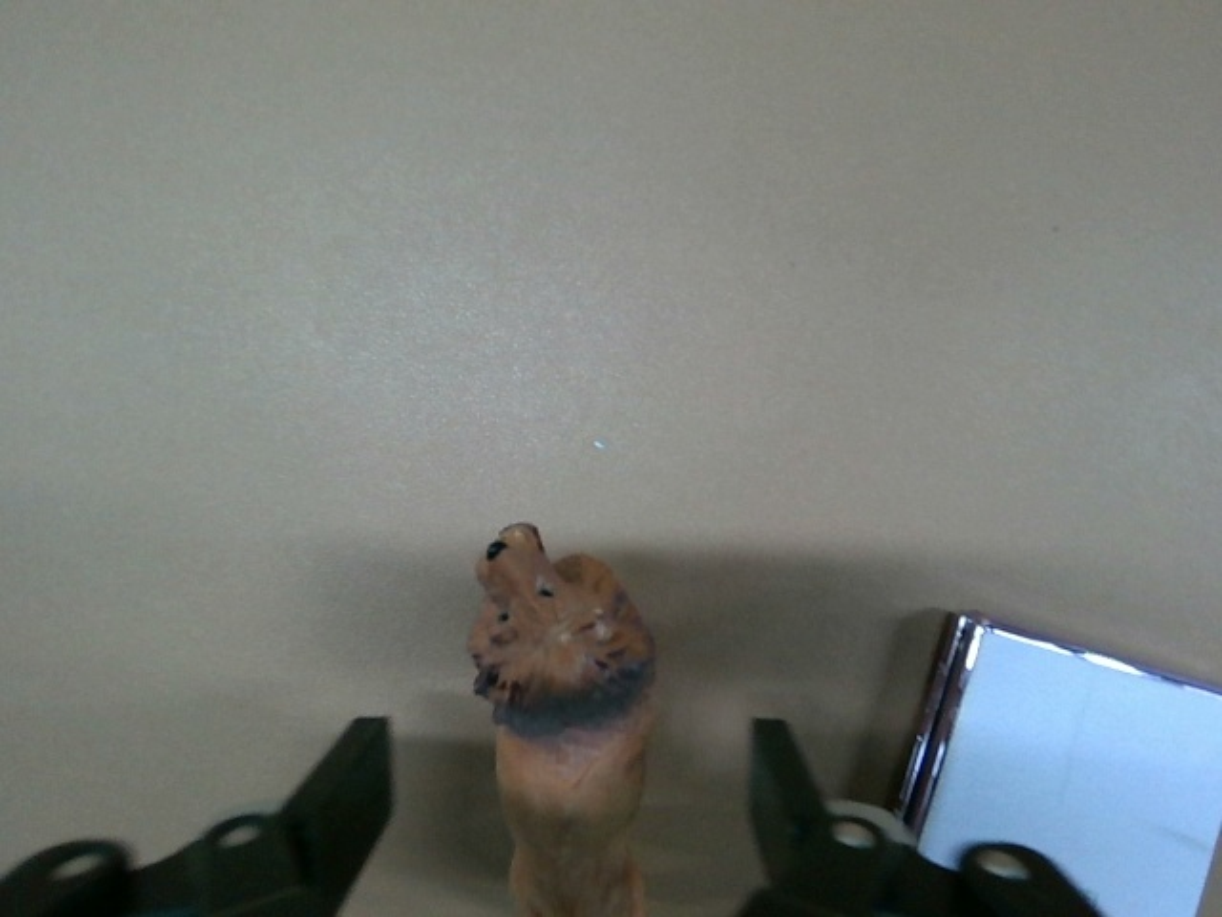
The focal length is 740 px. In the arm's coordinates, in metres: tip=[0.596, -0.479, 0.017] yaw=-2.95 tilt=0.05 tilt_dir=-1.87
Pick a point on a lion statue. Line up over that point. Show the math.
Lion statue: at (564, 713)
Where the gripper would land: (570, 746)
Error right in the image ~ 0.000 m
Error up in the image ~ 0.022 m
Image right, in the arm's axes = (cos(yaw), sin(yaw)) = (cos(-2.95), sin(-2.95)) = (-0.982, -0.190)
Image up, in the arm's axes = (-sin(yaw), cos(yaw)) = (0.190, -0.982)
Move = error right * image right + error up * image up = 0.000 * (-0.982, -0.190) + 0.022 * (0.190, -0.982) = (0.004, -0.022) m
Goal = tip + move = (0.596, -0.479) + (0.004, -0.022) = (0.600, -0.501) m
Distance to move = sqrt(0.004**2 + (-0.022)**2) = 0.022 m
Lined up before moving (within 0.02 m)? 0.022 >= 0.02, so no
